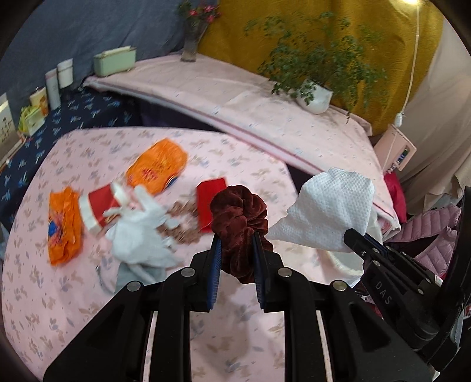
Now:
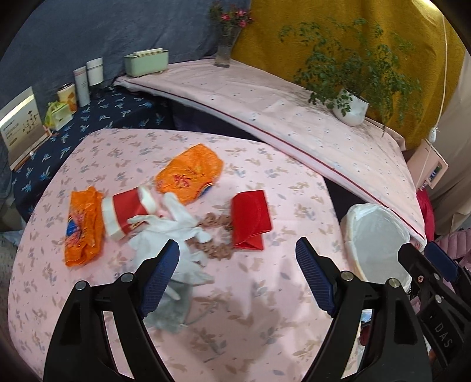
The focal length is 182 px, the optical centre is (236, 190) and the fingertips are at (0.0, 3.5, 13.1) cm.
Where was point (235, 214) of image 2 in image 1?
[200, 201]
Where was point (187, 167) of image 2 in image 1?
[154, 161]
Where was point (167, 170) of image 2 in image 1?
[136, 165]
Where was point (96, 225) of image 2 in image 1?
[75, 223]
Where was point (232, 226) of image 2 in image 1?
[198, 212]
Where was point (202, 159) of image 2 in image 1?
[168, 152]
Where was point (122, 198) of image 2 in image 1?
[96, 195]
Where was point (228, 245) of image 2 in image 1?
[195, 230]
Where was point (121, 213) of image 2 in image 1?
[97, 209]
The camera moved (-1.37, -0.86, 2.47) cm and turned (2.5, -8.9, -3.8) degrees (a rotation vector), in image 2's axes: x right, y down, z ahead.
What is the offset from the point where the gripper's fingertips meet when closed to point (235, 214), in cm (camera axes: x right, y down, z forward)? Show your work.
Same point in image 1: (200, 201)
Lens distortion: small
Without the rotation = (200, 201) rotated by (-2.5, 8.9, 3.8) degrees = (228, 207)
Disparity in x = 228 - 235 = -7 px, too small to triangulate
Depth by eye ≈ 27.5 cm
Right of the camera ≈ 0.0 cm
Down from the camera ≈ 3.6 cm
Offset = (right, down, depth) - fingertips = (0.0, 3.6, 27.5) - (0.0, 3.5, 13.1) = (0.0, 0.1, 14.4) cm
Would the fingertips close on that exact spot? no
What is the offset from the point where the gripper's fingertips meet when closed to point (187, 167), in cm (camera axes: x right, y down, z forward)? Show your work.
Same point in image 1: (154, 161)
Lens distortion: small
Without the rotation = (154, 161) rotated by (-2.5, 8.9, 3.8) degrees = (188, 166)
Disparity in x = 188 - 187 = 1 px, too small to triangulate
Depth by eye ≈ 32.8 cm
Right of the camera ≈ -9.0 cm
Down from the camera ≈ -4.4 cm
Offset = (right, down, depth) - fingertips = (-9.0, -4.4, 32.8) - (0.0, 3.5, 13.1) = (-9.0, -7.9, 19.7) cm
Would the fingertips close on that exact spot? no
